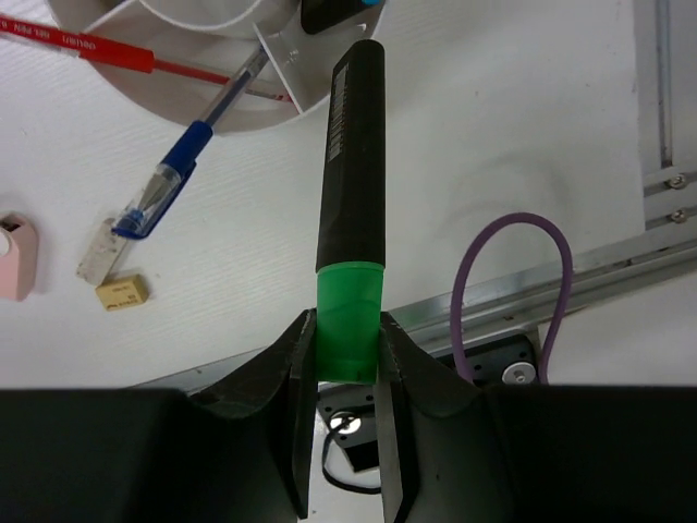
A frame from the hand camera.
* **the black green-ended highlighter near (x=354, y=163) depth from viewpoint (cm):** 12.7
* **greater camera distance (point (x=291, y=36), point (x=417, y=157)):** point (x=417, y=157)
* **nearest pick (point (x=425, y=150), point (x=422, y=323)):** point (x=425, y=150)
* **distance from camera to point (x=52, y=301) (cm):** 34.7
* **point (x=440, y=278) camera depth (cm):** 34.2
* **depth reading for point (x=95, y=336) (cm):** 36.3
